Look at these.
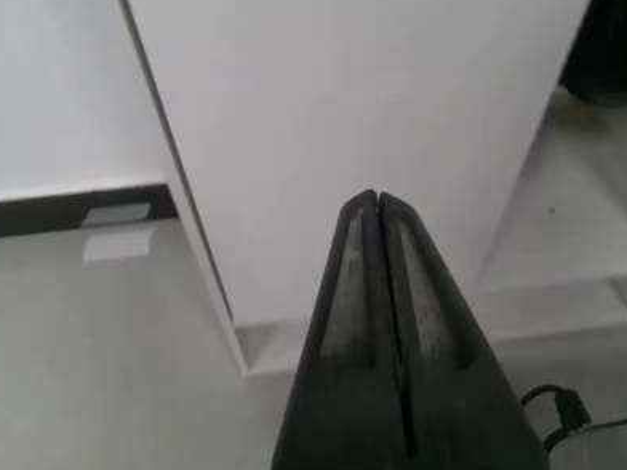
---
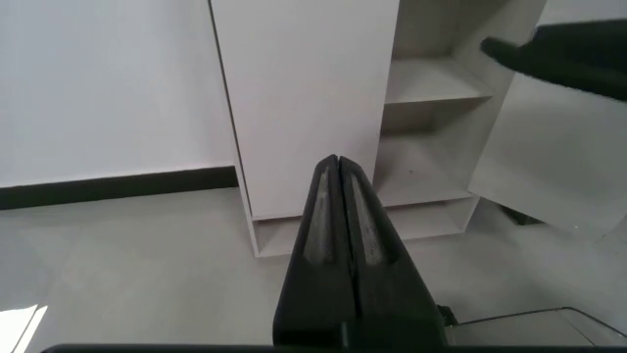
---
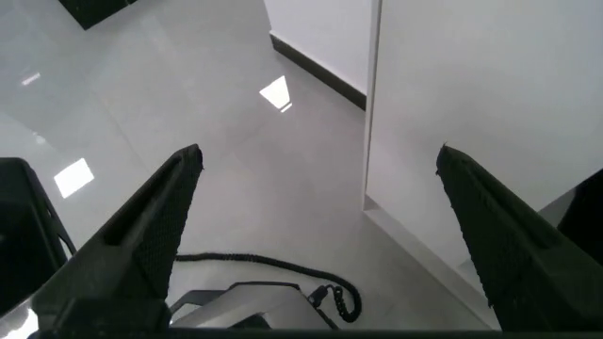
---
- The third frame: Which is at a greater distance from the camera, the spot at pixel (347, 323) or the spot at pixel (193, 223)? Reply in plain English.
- The spot at pixel (193, 223), it's more distant.
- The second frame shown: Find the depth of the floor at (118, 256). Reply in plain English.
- Roughly 628 millimeters from the viewpoint.
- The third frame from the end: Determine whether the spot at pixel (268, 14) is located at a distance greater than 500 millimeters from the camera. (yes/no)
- no
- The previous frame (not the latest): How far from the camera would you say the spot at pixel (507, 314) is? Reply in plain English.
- About 549 millimeters.
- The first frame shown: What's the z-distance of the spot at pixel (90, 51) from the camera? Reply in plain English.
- The camera is 496 millimeters from the spot at pixel (90, 51).
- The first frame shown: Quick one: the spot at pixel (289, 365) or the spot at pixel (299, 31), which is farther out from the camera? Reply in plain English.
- That would be the spot at pixel (289, 365).
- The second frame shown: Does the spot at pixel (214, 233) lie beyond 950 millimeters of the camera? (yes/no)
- no
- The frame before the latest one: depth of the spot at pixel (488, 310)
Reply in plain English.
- About 556 millimeters from the camera.
